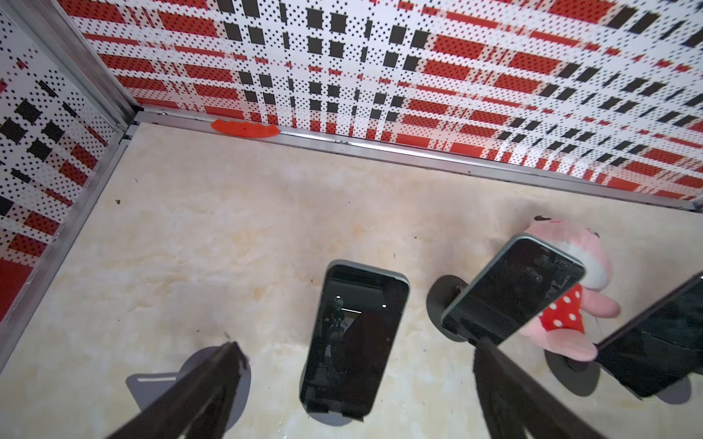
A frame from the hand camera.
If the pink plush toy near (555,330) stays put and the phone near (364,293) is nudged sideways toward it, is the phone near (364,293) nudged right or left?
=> Right.
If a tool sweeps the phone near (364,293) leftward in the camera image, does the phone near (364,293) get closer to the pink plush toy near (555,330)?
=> No.
